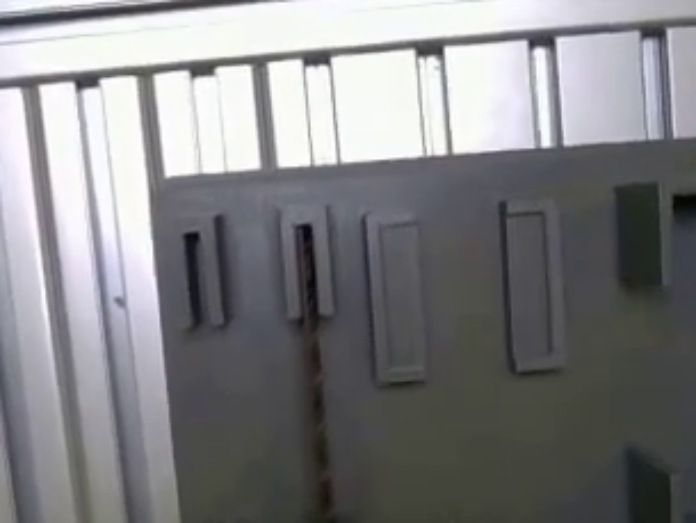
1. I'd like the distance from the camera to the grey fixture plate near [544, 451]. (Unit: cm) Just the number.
31.9
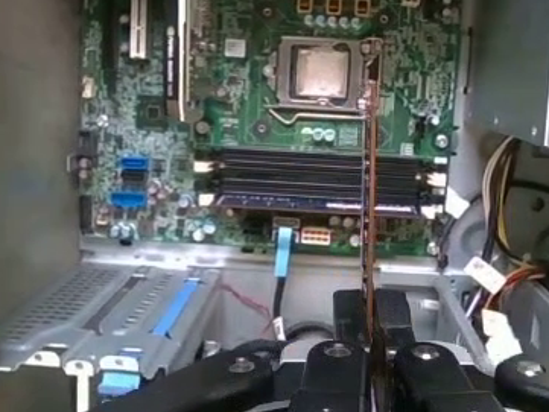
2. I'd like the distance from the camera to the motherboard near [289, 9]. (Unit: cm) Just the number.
37.6
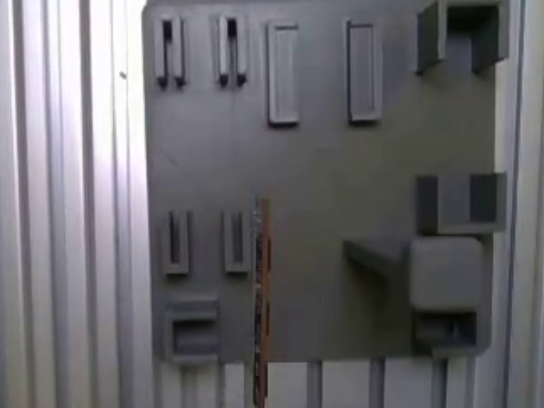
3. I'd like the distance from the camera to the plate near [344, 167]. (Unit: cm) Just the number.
40.4
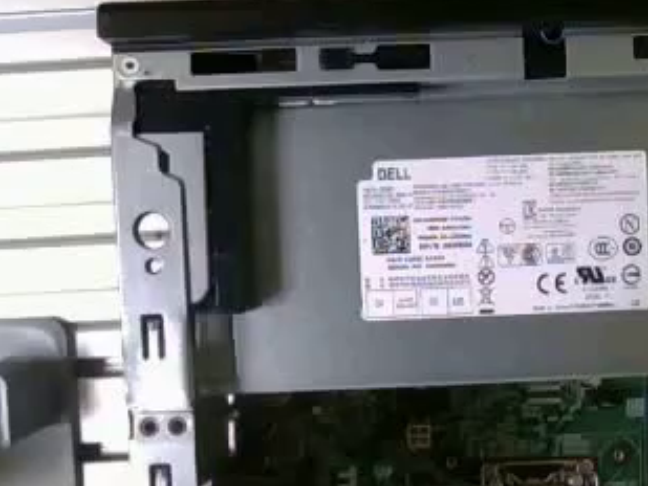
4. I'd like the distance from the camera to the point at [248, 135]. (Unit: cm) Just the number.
22.6
